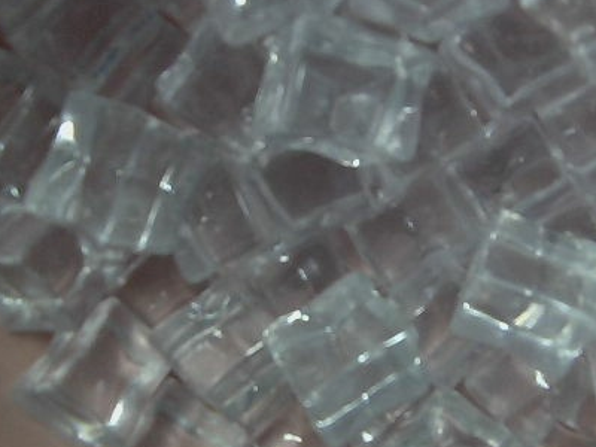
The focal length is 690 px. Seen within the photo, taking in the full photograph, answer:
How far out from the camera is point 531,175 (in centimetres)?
13.8

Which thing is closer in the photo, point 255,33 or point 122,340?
point 255,33

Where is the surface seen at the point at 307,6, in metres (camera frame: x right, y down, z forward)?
(0.002, -0.040, 0.125)

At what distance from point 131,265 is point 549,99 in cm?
9.1

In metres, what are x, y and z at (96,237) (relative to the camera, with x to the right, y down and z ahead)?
(-0.041, 0.003, 0.143)

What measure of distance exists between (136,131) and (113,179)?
11 mm

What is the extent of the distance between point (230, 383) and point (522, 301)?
65mm

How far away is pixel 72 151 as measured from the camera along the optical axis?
13.7 cm

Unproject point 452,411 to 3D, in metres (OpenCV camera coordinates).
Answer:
(0.033, 0.040, 0.145)

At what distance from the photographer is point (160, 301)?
151 mm

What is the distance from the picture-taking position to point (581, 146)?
0.431 feet

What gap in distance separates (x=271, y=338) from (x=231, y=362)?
1.2 centimetres

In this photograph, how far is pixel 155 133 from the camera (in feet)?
0.46

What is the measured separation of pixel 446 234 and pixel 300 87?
0.142 ft

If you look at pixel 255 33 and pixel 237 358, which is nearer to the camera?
pixel 255 33

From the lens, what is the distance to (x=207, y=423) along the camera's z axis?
0.512 ft

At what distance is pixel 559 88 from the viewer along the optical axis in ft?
0.42

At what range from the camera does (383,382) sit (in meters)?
0.14

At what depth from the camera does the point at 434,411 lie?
145mm
